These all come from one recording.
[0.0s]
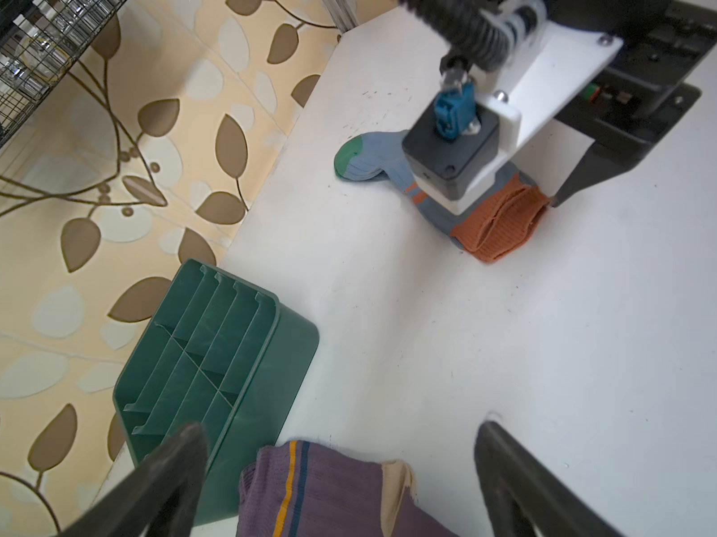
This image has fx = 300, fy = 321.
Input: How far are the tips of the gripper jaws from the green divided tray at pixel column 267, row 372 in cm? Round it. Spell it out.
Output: twenty-four centimetres
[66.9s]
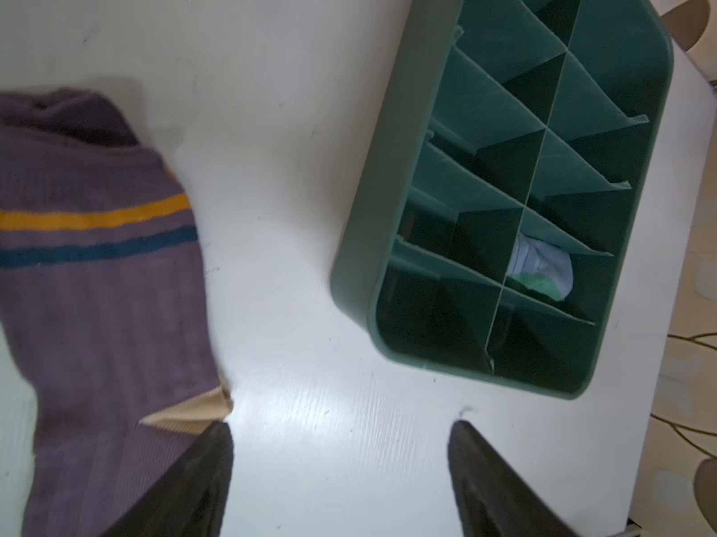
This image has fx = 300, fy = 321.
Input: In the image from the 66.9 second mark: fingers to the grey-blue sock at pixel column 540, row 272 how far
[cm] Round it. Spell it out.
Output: twenty-four centimetres
